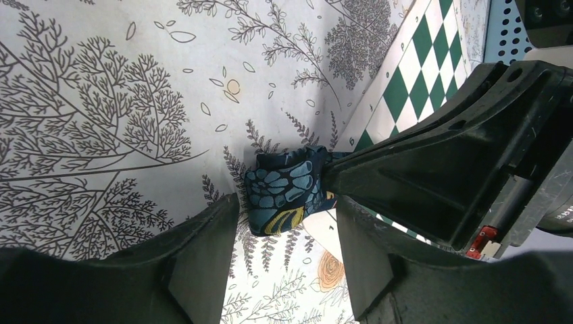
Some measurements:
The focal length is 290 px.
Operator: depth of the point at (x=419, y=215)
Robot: Somewhere near 6.6 in.
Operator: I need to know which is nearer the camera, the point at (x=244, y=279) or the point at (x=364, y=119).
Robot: Pretty sure it's the point at (x=244, y=279).
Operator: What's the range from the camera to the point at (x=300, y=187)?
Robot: It's 6.0 in away.
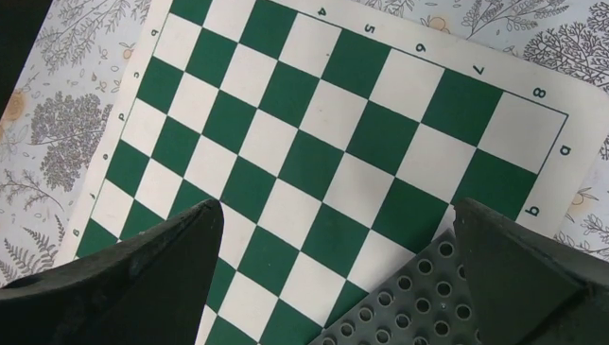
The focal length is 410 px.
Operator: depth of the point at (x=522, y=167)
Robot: Somewhere near 8.8 in.
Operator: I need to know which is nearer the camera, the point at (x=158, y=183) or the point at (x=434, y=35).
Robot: Pretty sure it's the point at (x=434, y=35).
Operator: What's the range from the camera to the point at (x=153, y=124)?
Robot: It's 13.3 in away.
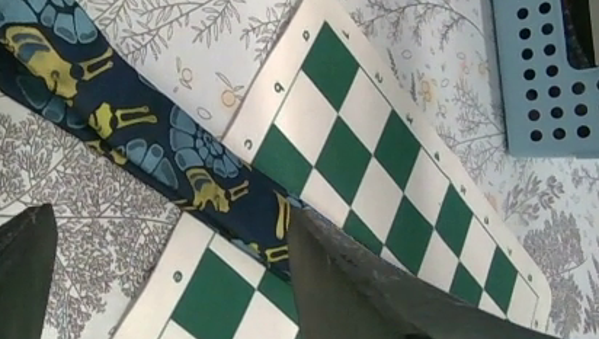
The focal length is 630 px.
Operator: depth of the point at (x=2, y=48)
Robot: Somewhere near 8.1 in.
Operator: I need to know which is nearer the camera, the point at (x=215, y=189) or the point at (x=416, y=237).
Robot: Pretty sure it's the point at (x=215, y=189).
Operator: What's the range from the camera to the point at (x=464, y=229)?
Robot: It's 17.8 in away.
